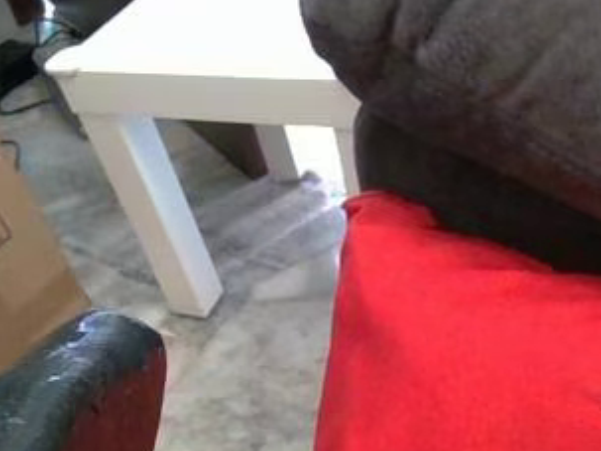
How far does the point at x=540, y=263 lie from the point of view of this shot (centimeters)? ~31.8 cm
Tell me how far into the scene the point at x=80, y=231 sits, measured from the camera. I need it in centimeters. ~115.9 cm
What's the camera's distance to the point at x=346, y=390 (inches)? ~13.0 in
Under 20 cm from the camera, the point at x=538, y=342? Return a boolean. false
